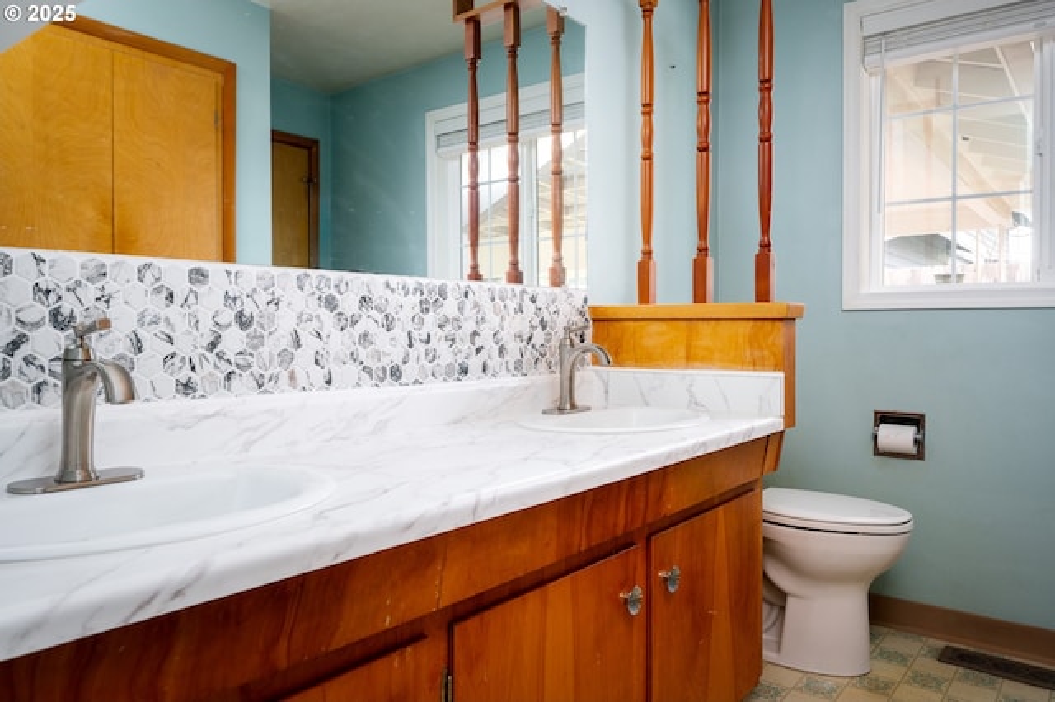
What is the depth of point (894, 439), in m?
2.446
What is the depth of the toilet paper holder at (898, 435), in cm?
247.9
